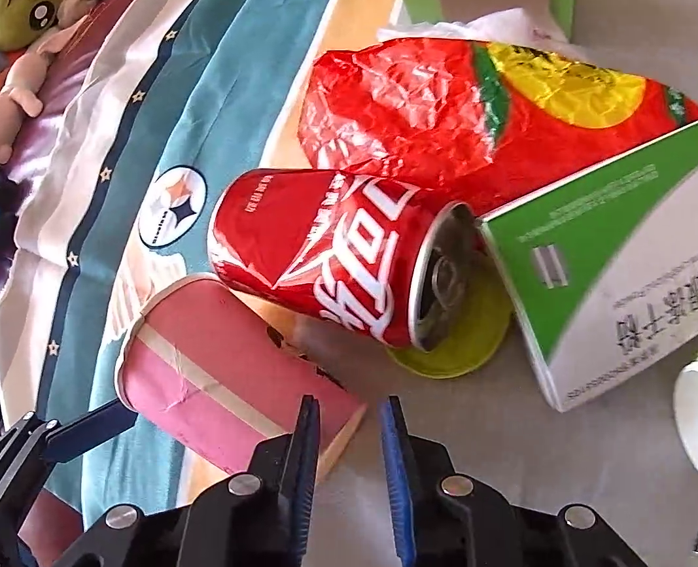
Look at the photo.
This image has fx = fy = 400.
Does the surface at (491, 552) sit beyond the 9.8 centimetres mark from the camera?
no
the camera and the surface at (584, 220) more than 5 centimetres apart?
yes
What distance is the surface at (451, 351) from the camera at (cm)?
15.8 centimetres
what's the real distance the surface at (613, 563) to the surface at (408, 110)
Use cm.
16.4 centimetres
